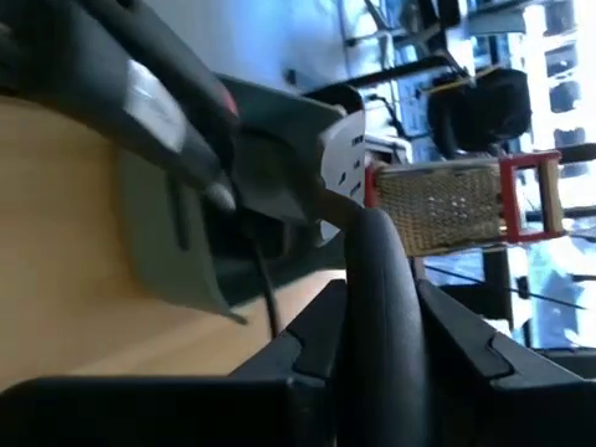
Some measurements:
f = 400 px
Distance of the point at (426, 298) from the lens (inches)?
Roughly 4 in
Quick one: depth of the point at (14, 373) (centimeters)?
Roughly 21 cm
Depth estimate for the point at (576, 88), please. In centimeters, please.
Roughly 278 cm
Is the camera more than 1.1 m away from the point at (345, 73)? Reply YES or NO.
YES
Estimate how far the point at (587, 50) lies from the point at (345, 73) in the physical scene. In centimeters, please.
Roughly 178 cm
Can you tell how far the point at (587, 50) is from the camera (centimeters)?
Roughly 269 cm
